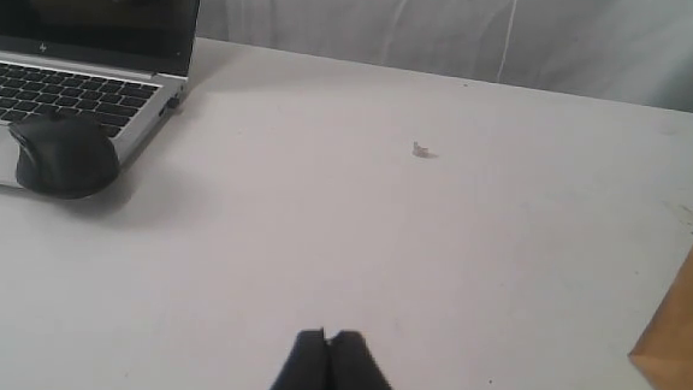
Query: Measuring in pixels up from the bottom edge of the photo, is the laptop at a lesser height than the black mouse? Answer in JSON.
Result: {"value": "no"}
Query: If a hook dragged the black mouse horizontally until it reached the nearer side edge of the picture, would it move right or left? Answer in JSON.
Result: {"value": "left"}
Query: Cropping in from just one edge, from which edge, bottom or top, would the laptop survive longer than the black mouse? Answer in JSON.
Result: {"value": "bottom"}
